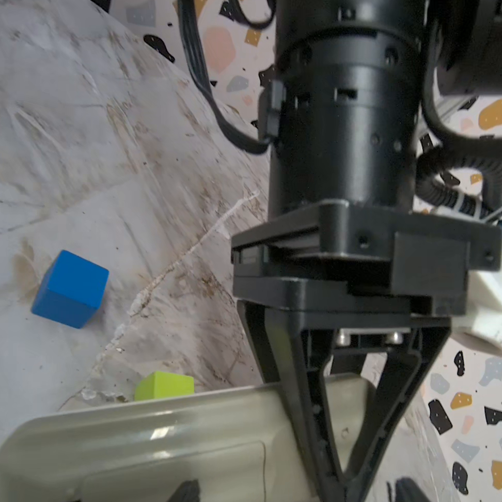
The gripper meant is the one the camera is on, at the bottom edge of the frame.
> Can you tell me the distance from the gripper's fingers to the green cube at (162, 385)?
16 cm
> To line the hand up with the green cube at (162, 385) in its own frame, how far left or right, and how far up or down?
9 cm to the left and 6 cm down
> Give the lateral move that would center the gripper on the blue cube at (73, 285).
13 cm to the left
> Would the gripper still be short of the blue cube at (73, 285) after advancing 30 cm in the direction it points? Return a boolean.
false
